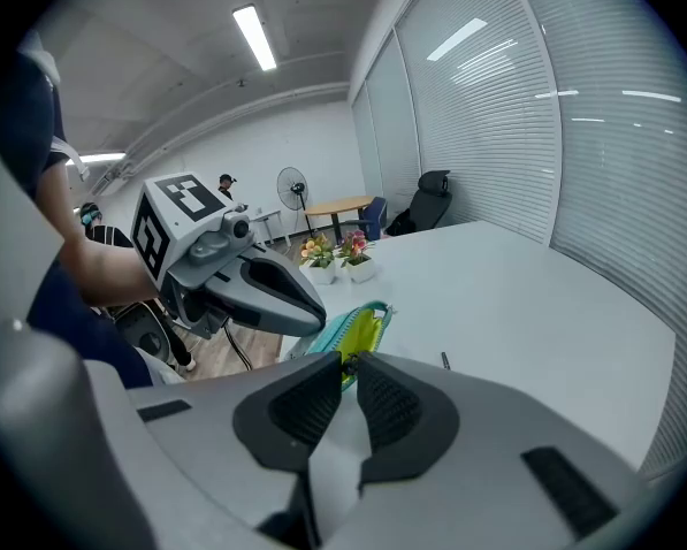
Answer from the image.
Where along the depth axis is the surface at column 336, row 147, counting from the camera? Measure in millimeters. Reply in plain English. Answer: The estimated depth of the surface at column 336, row 147 from the camera is 2789 mm.
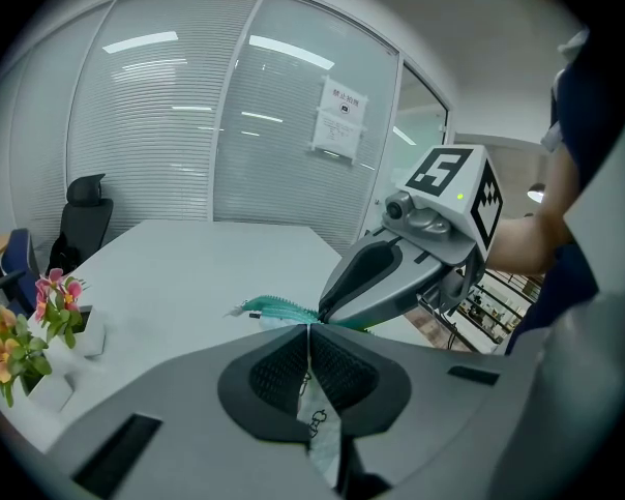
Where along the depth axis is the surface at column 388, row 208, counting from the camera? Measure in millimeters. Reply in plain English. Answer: The estimated depth of the surface at column 388, row 208 from the camera is 141 mm.
